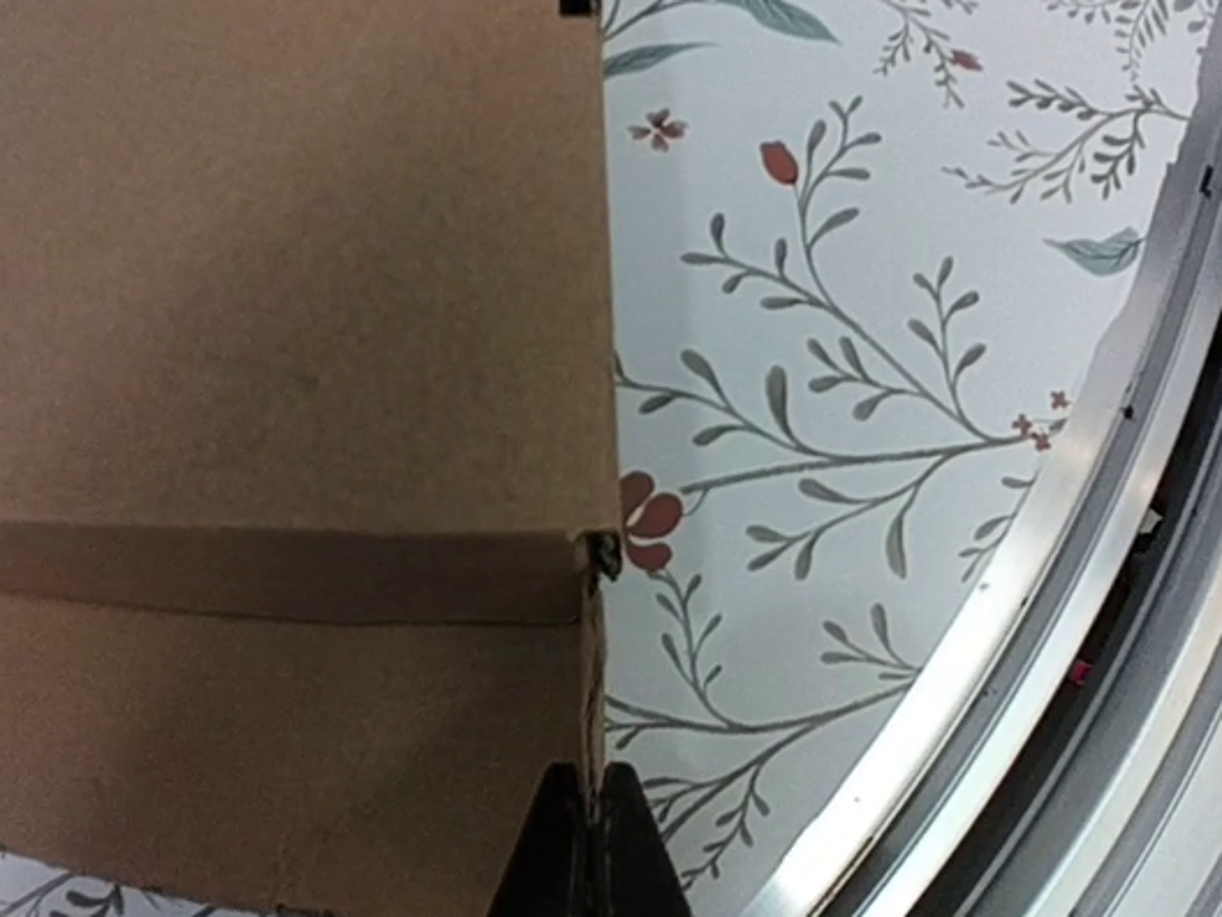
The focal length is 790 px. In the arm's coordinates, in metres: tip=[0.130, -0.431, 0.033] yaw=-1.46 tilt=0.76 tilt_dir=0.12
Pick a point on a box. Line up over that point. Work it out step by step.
Box: at (237, 417)
Where the gripper would land: (592, 770)
Error right in the image ≈ -0.043 m
Error up in the image ≈ 0.046 m
Image right, in the arm's axes = (cos(yaw), sin(yaw)) = (cos(-1.46), sin(-1.46)) = (0.111, -0.994)
Image up, in the arm's axes = (-sin(yaw), cos(yaw)) = (0.994, 0.111)
Move = error right * image right + error up * image up = -0.043 * (0.111, -0.994) + 0.046 * (0.994, 0.111) = (0.041, 0.048) m
Goal = tip + move = (0.130, -0.431) + (0.041, 0.048) = (0.171, -0.383) m
Distance to move = sqrt(0.041^2 + 0.048^2) = 0.063 m
Lined up already (within 0.02 m)? 0.063 >= 0.02, so no
